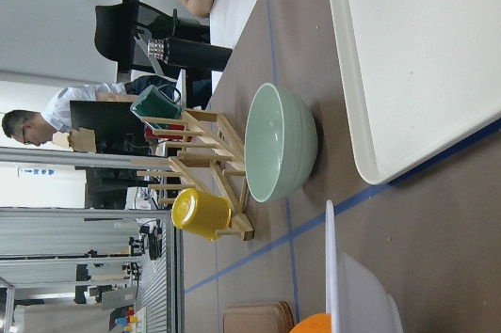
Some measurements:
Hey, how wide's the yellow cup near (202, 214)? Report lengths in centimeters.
6
